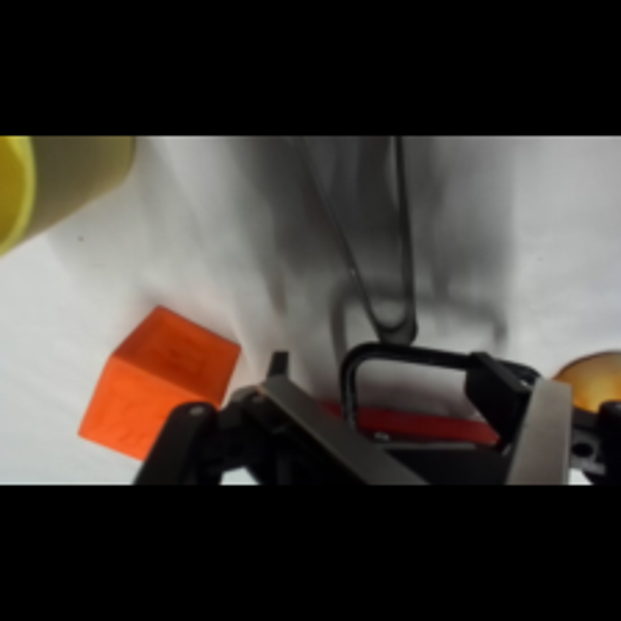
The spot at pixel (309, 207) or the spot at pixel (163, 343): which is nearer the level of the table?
the spot at pixel (309, 207)
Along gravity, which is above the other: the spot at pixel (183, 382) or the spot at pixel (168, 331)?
the spot at pixel (183, 382)
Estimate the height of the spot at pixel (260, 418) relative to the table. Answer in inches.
4.0 inches
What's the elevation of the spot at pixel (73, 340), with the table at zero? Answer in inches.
0.0 inches
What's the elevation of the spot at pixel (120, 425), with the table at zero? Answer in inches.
2.0 inches
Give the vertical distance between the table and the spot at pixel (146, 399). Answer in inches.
2.0 inches
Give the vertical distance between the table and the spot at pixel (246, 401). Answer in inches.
3.7 inches
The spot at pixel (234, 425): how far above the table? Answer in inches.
4.0 inches
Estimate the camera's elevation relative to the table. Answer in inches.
7.0 inches
